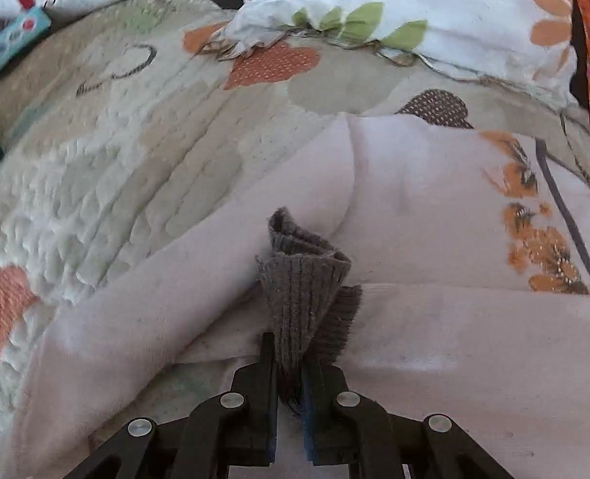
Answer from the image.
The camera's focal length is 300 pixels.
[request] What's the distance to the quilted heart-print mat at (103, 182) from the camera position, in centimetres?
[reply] 17.8 centimetres
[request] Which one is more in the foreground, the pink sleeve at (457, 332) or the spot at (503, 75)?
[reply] The pink sleeve at (457, 332)
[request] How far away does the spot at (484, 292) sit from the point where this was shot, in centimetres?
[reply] 12.9 centimetres
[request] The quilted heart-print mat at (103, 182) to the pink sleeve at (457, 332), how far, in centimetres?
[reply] 23.6 centimetres
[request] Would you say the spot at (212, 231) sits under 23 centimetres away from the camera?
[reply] Yes
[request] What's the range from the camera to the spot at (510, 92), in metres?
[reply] 0.218 metres
